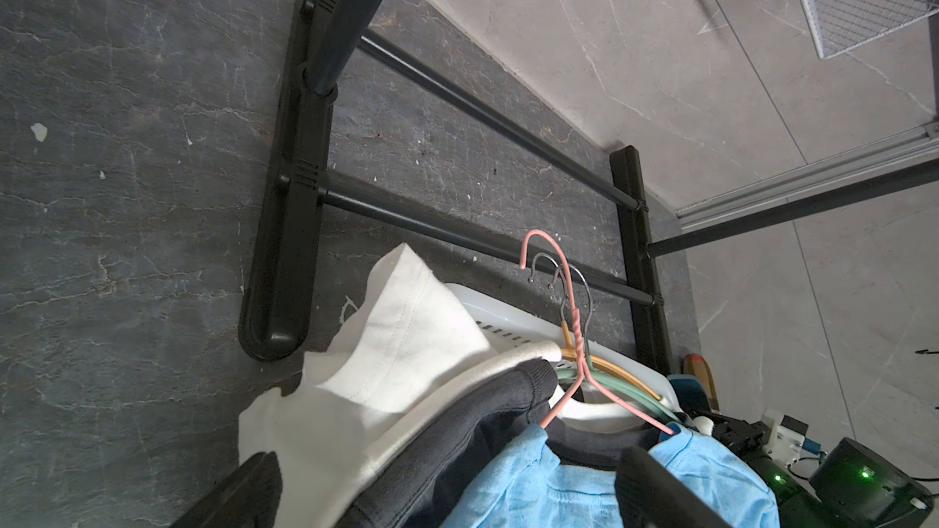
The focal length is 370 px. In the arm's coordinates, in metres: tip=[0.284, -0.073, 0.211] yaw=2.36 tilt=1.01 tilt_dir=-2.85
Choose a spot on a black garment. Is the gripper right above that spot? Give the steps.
Black garment: at (464, 426)
Going straight down, the gripper lands at: (266, 441)
Gap right in the image ≈ 0.061 m
Gap up in the image ≈ 0.010 m
Image right, in the arm's axes = (cos(yaw), sin(yaw)) = (cos(2.36), sin(2.36)) = (-0.710, 0.704)
Image up, in the arm's axes = (-sin(yaw), cos(yaw)) = (-0.704, -0.710)
Move = gap right × image right + gap up × image up = 0.061 × (-0.710, 0.704) + 0.010 × (-0.704, -0.710) = (-0.050, 0.036) m
Goal = tip + move = (0.284, -0.073) + (-0.050, 0.036) = (0.234, -0.037) m
Length of the move = √((-0.050)² + 0.036²) = 0.062 m
Lined up (within 0.02 m)? 0.062 ≥ 0.02, so no
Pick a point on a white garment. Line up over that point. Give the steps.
White garment: at (395, 339)
Going straight down, the gripper lands at: (266, 441)
Gap right in the image ≈ 0.026 m
Gap up in the image ≈ 0.047 m
Image right, in the arm's axes = (cos(yaw), sin(yaw)) = (cos(2.36), sin(2.36)) = (-0.710, 0.704)
Image up, in the arm's axes = (-sin(yaw), cos(yaw)) = (-0.704, -0.710)
Move = gap right × image right + gap up × image up = 0.026 × (-0.710, 0.704) + 0.047 × (-0.704, -0.710) = (-0.052, -0.015) m
Goal = tip + move = (0.284, -0.073) + (-0.052, -0.015) = (0.232, -0.088) m
Length of the move = √((-0.052)² + (-0.015)²) = 0.054 m
Lined up to begin with (within 0.02 m)? 0.054 ≥ 0.02, so no
